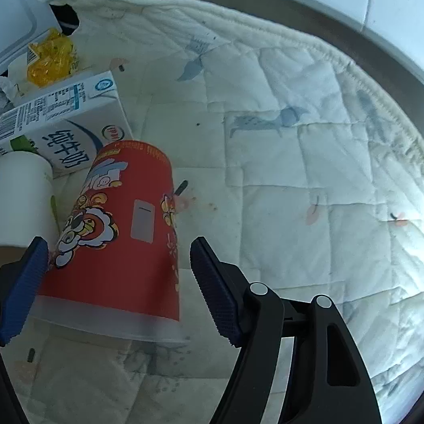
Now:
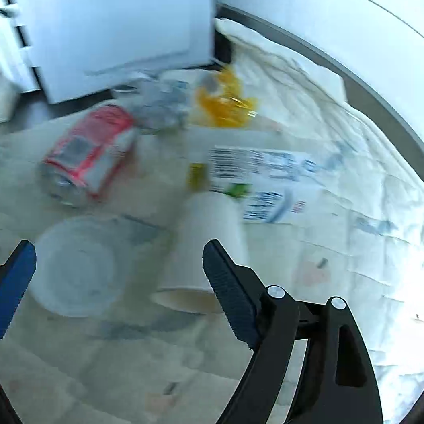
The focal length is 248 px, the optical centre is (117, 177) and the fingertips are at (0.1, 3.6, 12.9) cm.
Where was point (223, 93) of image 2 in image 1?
[40, 57]
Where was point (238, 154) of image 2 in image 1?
[22, 110]
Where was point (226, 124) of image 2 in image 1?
[46, 84]
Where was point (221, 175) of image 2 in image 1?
[2, 136]
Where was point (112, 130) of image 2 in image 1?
out of view
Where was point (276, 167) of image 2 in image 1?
[60, 104]
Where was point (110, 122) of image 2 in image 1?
out of view
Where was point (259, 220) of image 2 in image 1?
[83, 163]
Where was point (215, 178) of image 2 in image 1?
out of view
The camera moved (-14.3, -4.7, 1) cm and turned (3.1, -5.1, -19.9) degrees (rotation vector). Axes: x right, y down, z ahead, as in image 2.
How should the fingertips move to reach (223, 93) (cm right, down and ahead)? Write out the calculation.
Match in image 1: (40, 57)
Lens distortion: too large to triangulate
Depth by eye: about 26.7 cm
Right of the camera: about 12.8 cm
Down from the camera: about -10.1 cm
Offset = (right, down, depth) - fingertips = (12.8, -10.1, 26.7) - (0.1, 3.6, 12.9) = (12.7, -13.7, 13.8) cm
Would closing now pinch that exact spot? no
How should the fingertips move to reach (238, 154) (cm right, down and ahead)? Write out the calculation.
Match in image 1: (22, 110)
Lens distortion: too large to triangulate
Depth by eye: about 19.2 cm
Right of the camera: about 10.3 cm
Down from the camera: about -1.9 cm
Offset = (right, down, depth) - fingertips = (10.3, -1.9, 19.2) - (0.1, 3.6, 12.9) = (10.2, -5.5, 6.3) cm
Would closing now pinch that exact spot? no
